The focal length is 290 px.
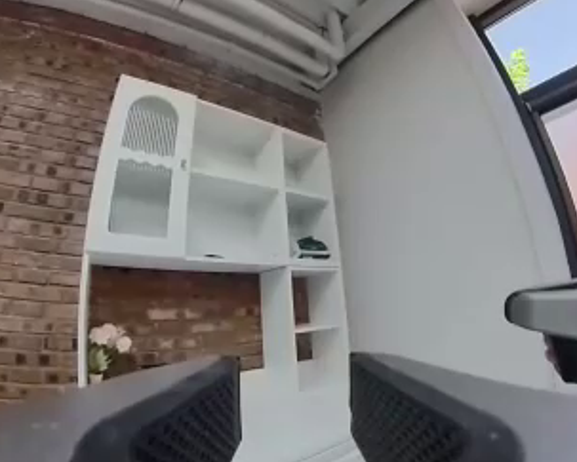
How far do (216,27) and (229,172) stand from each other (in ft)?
2.782

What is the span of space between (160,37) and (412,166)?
1.642 metres

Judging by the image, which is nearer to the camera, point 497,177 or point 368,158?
point 497,177

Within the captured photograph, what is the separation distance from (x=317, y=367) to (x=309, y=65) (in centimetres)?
178.7

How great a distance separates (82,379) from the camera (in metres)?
0.681

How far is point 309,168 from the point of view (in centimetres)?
156.5

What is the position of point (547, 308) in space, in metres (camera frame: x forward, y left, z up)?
(0.153, -0.175, -0.057)

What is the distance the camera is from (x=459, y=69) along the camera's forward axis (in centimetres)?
120.8

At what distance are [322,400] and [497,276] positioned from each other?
85.1 cm

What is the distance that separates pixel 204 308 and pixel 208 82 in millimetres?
1283

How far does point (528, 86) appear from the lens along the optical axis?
118.2 cm

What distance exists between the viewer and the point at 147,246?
85.6 centimetres

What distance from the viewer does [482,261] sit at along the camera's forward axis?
107.9 centimetres

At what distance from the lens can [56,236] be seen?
0.962 meters

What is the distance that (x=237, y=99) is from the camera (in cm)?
166.0

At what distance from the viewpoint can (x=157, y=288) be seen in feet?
3.753

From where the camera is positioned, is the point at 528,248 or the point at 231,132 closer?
the point at 528,248

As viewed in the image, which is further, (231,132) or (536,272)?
(231,132)

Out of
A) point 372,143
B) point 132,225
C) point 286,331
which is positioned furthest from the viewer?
point 372,143

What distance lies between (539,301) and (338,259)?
1.178 meters

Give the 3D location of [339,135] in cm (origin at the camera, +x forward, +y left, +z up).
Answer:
(188.3, -35.3, 65.3)

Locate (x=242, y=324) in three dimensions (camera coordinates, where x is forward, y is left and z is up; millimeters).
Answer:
(1325, 215, -441)

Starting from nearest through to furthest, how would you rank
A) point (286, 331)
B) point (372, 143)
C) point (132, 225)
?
point (132, 225) → point (286, 331) → point (372, 143)
